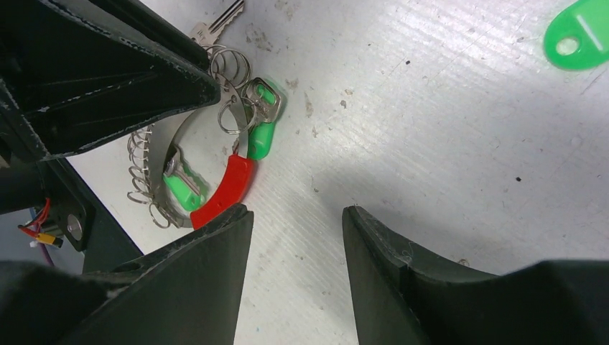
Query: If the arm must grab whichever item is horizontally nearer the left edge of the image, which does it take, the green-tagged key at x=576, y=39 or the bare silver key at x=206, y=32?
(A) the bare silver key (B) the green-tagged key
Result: A
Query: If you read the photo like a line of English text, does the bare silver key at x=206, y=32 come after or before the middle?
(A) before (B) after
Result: A
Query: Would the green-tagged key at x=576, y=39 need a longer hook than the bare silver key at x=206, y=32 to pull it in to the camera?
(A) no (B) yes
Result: A
